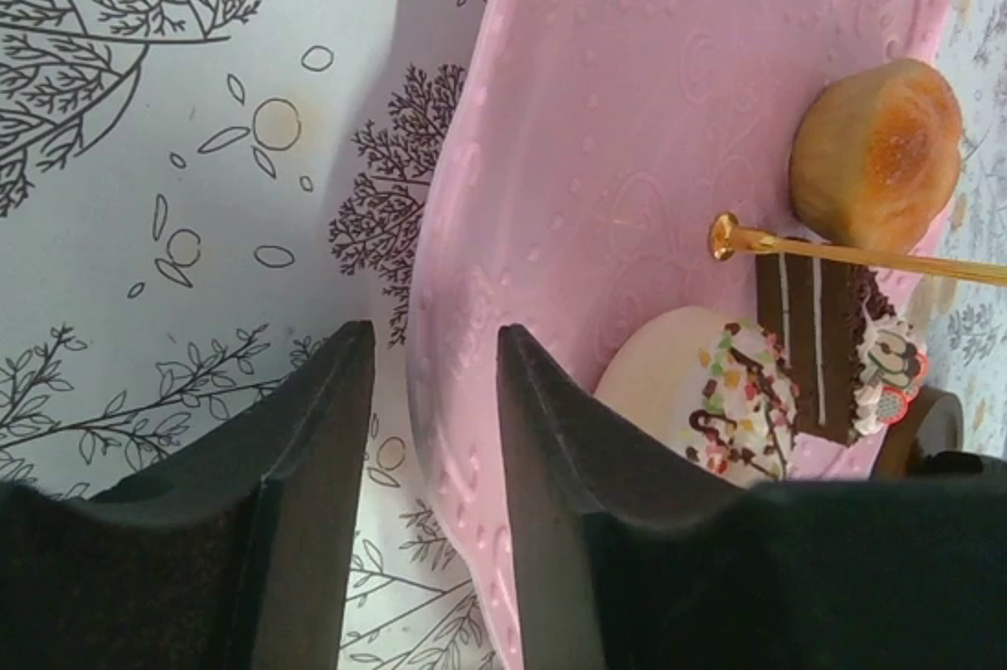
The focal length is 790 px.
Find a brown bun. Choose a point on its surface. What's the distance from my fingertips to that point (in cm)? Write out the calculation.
Where the fingertips would meet: at (435, 338), depth ≈ 14.9 cm
Brown bun: at (873, 160), depth ≈ 22.1 cm
Forward = object depth − fingertip depth = 22.1 − 14.9 = 7.2 cm
Right of the fingertips ≈ 12.2 cm
Down from the fingertips ≈ -4.1 cm
Straight-line distance = √(forward² + right² + down²) = √(7.2² + 12.2² + (-4.1)²) = 14.7 cm
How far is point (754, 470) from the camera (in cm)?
18.9
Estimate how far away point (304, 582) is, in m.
0.091
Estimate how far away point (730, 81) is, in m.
0.217
